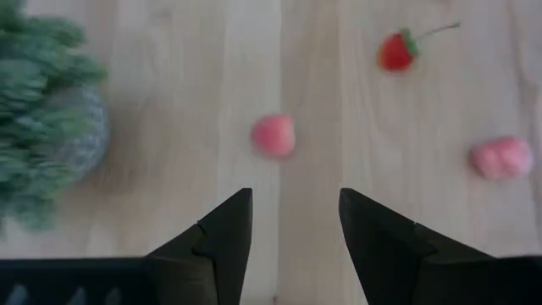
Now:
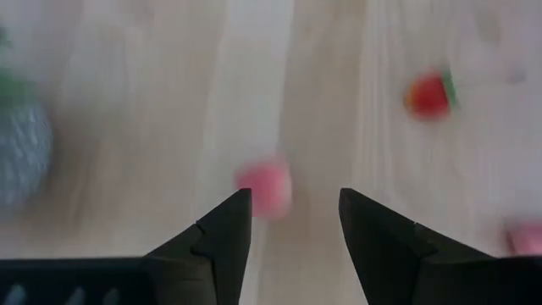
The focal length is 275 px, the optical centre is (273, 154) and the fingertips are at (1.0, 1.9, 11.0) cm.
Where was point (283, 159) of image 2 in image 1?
[286, 114]
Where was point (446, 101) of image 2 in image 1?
[411, 57]
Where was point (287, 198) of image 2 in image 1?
[292, 139]
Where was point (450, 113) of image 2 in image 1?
[417, 65]
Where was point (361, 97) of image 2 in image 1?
[342, 61]
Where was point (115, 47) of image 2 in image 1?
[145, 45]
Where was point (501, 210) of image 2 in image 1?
[466, 138]
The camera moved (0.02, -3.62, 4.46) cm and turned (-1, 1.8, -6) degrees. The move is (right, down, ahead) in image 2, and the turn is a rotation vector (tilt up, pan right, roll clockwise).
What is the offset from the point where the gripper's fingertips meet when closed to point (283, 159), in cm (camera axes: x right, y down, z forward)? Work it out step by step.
In image 1: (286, 114)
Lens distortion: small
Corrected for the turn = (286, 114) rotated by (1, -1.8, 6) degrees = (282, 110)
Disparity in y = 110 - 159 = -49 px
Pixels from centre = 110 - 154 = -44 px
Depth = (focal length · move down - pixels from centre · move ahead) / disparity = (275 · (-3.62) - (-44) · 4.46) / (-49) = (-995.5 - (-196.24)) / (-49) = -799.26 / (-49) = 16.3 cm
Right of the camera = (x - centre x) · depth / focal length = (283 - 273) · 16.3 / 275 = 0.6 cm
Down from the camera = (y - centre y) · depth / focal length = (159 - 154) · 16.3 / 275 = 0.3 cm
From the fingertips = (right, down, depth) - fingertips = (0.6, 0.3, 16.3) - (1.0, 1.9, 11.0) = (-0.4, -1.6, 5.3) cm
Between the fingers? no
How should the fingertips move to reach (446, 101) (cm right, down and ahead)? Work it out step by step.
In image 1: (411, 57)
Lens distortion: small
Corrected for the turn = (411, 57) rotated by (1, -1.8, 6) degrees = (411, 68)
Disparity in x = 411 - 446 = -35 px
Pixels from centre = 411 - 273 = 138 px
Depth = (focal length · move right - pixels from centre · move ahead) / disparity = (275 · 0.02 - 138 · 4.46) / (-35) = (5.5 - 615.48) / (-35) = -609.98 / (-35) = 17.4 cm
Right of the camera ≈ 11.1 cm
Down from the camera ≈ -3.4 cm
From the fingertips = (right, down, depth) - fingertips = (11.1, -3.4, 17.4) - (1.0, 1.9, 11.0) = (10.1, -5.3, 6.4) cm
Between the fingers? no
